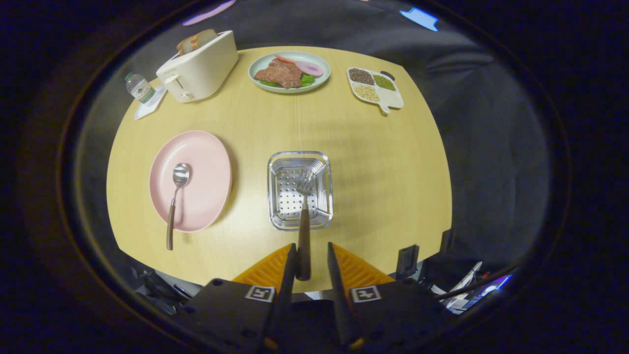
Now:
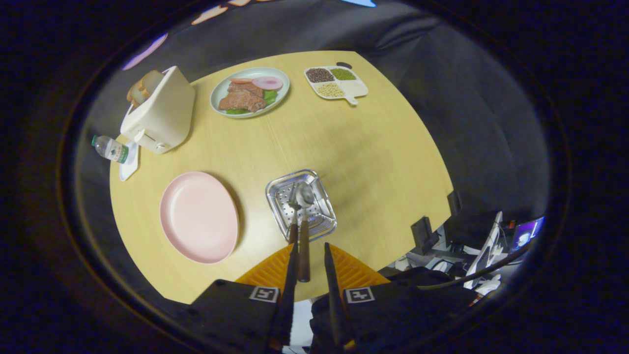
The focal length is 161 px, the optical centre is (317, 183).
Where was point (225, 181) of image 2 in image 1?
[230, 146]
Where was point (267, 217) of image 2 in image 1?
[260, 194]
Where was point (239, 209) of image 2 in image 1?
[232, 178]
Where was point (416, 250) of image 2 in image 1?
[394, 275]
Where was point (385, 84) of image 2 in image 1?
[420, 105]
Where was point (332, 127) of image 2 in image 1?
[357, 127]
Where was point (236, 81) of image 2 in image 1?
[280, 58]
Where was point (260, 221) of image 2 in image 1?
[252, 196]
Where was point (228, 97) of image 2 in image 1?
[267, 69]
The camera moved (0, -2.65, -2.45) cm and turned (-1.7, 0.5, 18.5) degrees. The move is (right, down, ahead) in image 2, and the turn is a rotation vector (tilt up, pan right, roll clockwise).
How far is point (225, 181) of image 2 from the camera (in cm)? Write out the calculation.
Same point in image 1: (230, 146)
Lens distortion: too large to triangulate
Depth ≈ 30.1 cm
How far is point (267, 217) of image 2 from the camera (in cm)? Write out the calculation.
Same point in image 1: (260, 194)
Lens distortion: too large to triangulate
Depth ≈ 30.6 cm
